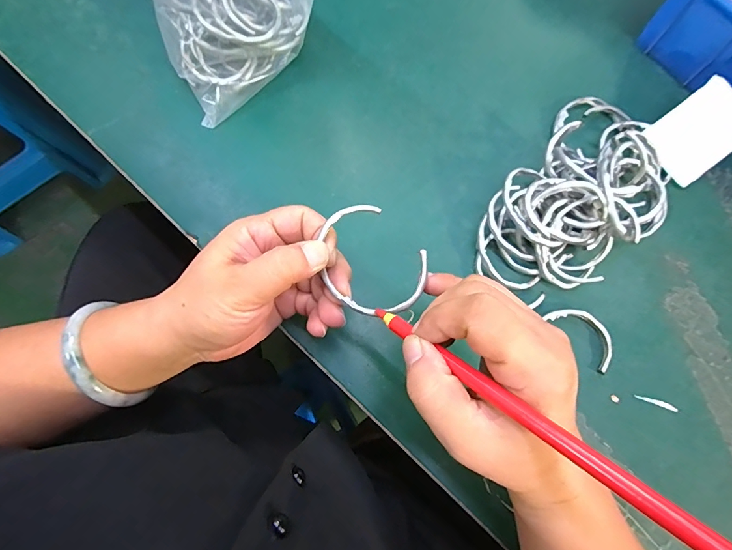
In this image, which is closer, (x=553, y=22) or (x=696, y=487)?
(x=696, y=487)

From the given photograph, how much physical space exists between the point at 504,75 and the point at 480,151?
0.09 m

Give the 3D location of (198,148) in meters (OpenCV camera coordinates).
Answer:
(-0.141, -0.107, 0.328)

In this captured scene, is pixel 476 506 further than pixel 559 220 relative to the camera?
No

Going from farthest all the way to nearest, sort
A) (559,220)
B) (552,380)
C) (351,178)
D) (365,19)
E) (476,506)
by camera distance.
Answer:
(365,19)
(351,178)
(559,220)
(476,506)
(552,380)

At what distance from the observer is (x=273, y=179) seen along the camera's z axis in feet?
1.06

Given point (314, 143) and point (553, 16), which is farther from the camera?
point (553, 16)

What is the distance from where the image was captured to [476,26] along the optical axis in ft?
1.24

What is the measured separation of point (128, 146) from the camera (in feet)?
1.06

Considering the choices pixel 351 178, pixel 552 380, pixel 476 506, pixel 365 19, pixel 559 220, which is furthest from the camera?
pixel 365 19

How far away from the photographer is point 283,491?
213 mm

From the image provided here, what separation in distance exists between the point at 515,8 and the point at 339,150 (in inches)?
9.42

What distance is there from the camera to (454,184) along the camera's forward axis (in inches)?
12.88

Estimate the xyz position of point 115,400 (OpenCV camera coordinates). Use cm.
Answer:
(-14.8, 7.4, 22.9)

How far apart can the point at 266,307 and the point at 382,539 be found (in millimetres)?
173

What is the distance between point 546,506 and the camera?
0.18m

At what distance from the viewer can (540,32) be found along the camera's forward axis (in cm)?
37.8

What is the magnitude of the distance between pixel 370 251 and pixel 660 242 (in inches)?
9.31

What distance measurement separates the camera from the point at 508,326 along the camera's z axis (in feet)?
0.53

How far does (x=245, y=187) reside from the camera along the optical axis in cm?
32.0

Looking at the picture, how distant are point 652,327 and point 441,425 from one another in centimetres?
22.7

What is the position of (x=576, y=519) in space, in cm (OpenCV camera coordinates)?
(9.8, 11.4, 18.2)

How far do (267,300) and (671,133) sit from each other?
1.176 feet
